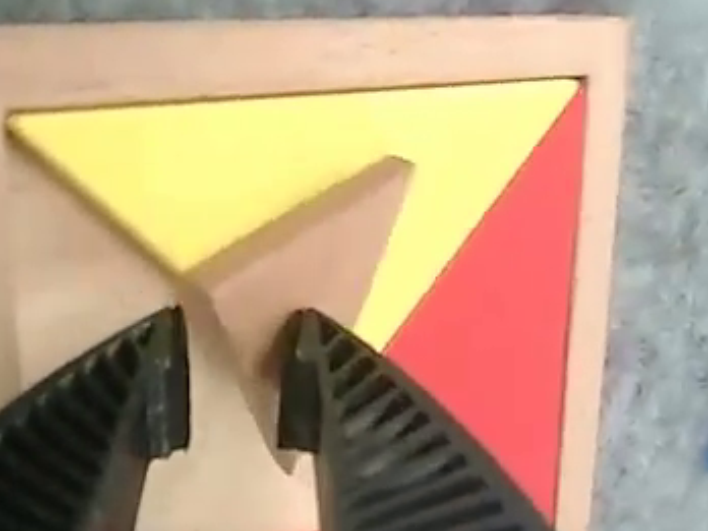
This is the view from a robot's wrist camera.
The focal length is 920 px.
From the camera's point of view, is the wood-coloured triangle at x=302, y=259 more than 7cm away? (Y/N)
Y
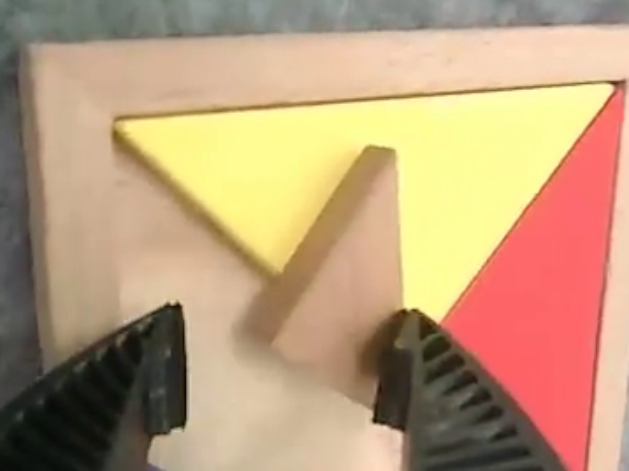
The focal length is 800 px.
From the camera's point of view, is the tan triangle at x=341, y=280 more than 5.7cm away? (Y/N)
Y
